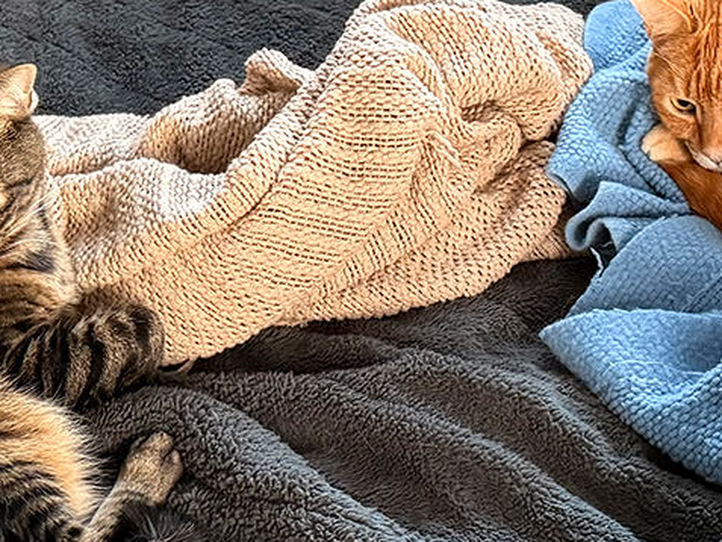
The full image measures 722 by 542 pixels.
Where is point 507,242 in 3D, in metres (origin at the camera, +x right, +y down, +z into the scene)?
(0.16, -0.03, 1.69)

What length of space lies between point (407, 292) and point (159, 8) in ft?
2.14

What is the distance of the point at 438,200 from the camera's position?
165 cm

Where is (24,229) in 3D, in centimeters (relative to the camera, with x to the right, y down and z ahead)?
(-34, -4, 153)

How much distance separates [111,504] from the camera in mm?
1378

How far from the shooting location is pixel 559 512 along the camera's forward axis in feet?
4.62

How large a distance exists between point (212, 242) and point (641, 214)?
483mm

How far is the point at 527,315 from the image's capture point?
5.47ft

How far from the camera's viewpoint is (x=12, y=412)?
140 centimetres

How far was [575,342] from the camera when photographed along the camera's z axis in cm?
157

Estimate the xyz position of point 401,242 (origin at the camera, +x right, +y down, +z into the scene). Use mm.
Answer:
(44, -30, 1636)

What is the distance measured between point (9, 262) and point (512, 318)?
0.53 meters

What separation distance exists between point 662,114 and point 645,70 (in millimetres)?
95

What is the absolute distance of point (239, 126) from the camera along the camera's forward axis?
1.69 m

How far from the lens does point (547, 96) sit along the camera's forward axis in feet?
5.76

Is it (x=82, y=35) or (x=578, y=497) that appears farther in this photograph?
(x=82, y=35)

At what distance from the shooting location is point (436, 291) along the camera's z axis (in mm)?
1652

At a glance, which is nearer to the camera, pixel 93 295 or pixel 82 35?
pixel 93 295

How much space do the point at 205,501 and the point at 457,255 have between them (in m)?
0.42

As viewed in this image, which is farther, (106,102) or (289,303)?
(106,102)

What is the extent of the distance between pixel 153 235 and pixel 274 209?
13 cm
